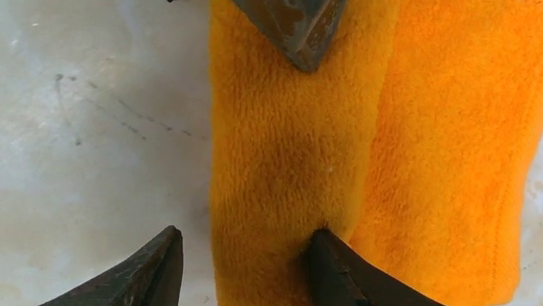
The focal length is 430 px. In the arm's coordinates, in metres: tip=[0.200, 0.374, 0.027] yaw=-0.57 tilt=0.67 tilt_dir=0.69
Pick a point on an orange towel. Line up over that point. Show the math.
Orange towel: pixel (378, 148)
Spot straight below the gripper: (248, 234)
Error right in the image ≈ 0.047 m
Error up in the image ≈ 0.029 m
Image right, in the arm's axes = (cos(yaw), sin(yaw)) = (cos(-0.57), sin(-0.57)) = (0.842, -0.540)
Image up, in the arm's axes = (-sin(yaw), cos(yaw)) = (0.540, 0.842)
Move = error right × image right + error up × image up = 0.047 × (0.842, -0.540) + 0.029 × (0.540, 0.842) = (0.055, -0.001) m
New position = tip + move = (0.200, 0.374) + (0.055, -0.001) = (0.255, 0.373) m
Distance to move = √(0.055² + (-0.001)²) = 0.055 m
Lined up to begin with (within 0.02 m)? 0.055 ≥ 0.02, so no
